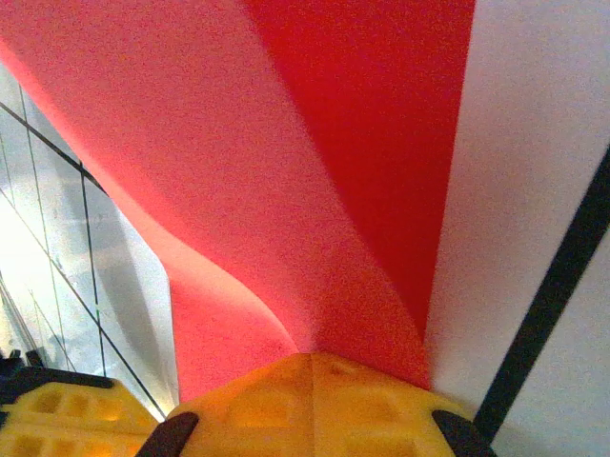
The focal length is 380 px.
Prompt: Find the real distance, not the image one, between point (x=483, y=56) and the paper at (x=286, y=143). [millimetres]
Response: 39 mm

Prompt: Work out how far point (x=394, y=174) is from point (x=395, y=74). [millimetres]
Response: 16 mm

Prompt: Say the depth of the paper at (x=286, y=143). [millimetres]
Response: 78 mm

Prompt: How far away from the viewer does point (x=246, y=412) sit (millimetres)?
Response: 68 mm

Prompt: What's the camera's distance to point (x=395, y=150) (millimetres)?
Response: 63 mm

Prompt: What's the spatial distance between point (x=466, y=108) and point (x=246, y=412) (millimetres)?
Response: 63 mm

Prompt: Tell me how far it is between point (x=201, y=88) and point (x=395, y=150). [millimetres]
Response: 52 mm

